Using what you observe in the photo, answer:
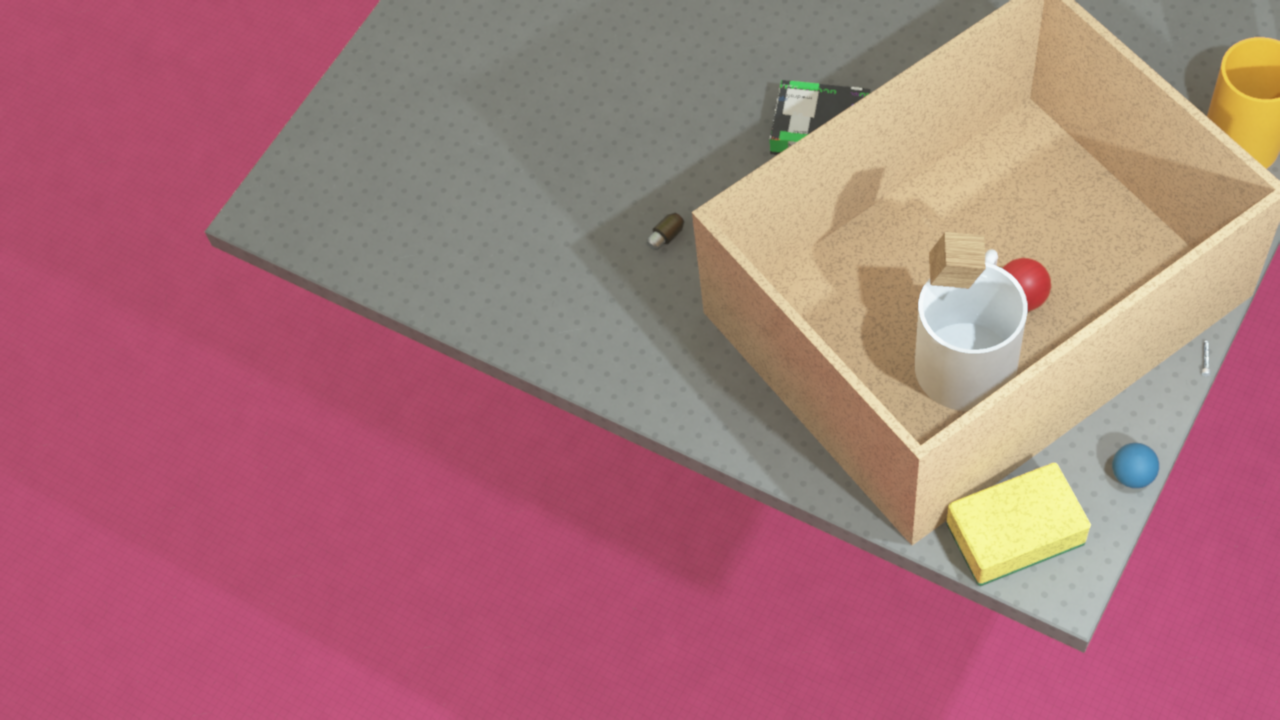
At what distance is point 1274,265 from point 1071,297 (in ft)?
3.836

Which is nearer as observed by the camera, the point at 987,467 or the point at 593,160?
the point at 987,467

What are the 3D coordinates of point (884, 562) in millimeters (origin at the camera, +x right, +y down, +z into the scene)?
(333, 276, 2653)

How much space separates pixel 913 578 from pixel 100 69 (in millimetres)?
1577

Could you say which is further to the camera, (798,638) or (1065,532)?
(798,638)

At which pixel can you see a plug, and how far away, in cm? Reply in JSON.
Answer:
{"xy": [665, 231], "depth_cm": 183.6}

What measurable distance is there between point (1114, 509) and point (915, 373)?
21.4 cm

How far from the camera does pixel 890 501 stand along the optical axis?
166.0cm

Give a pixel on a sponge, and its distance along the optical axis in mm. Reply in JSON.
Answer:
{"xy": [1017, 524], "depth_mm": 1638}

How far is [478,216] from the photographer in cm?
188.7

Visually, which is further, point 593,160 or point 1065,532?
point 593,160

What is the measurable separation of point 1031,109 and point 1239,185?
0.274 meters

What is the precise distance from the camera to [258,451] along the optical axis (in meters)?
2.822

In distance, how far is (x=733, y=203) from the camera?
5.513ft

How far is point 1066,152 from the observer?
73.22 inches

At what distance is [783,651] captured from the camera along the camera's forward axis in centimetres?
260.4

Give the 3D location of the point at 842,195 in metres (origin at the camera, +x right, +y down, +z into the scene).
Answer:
(0.187, -0.152, 1.796)

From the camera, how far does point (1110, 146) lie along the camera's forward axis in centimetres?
181.6

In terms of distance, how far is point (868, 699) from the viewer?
8.404 ft
